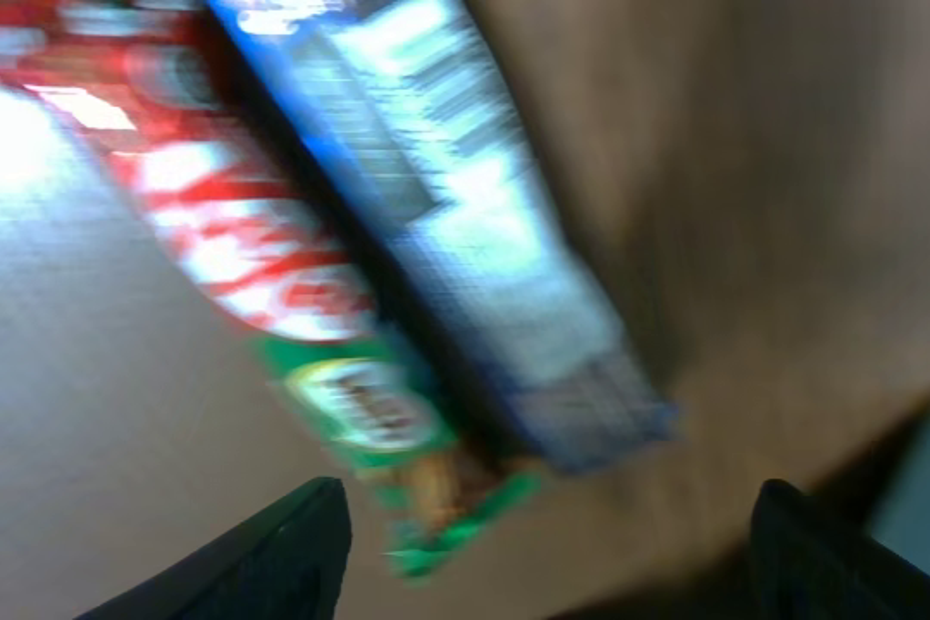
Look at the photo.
Relative to the jaws and in their own frame, the Oreo packet seen at x=378, y=80 is 27 millimetres to the left, 66 millimetres up and 28 millimetres forward.
In the gripper's forward direction, the gap from the tips to the green packet seen at x=365, y=405 measures 21 millimetres.
For the TCP to aim directly at the green packet seen at x=365, y=405, the required in-plane correction is 35 millimetres to the left and 6 millimetres up.
